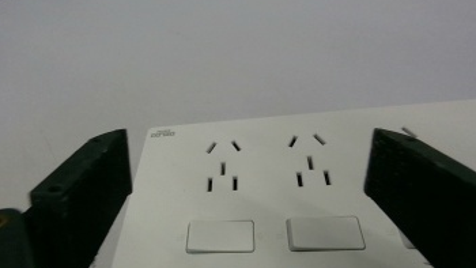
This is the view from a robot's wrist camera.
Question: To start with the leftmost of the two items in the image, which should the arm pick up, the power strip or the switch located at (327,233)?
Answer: The power strip

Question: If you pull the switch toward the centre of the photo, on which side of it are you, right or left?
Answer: Left

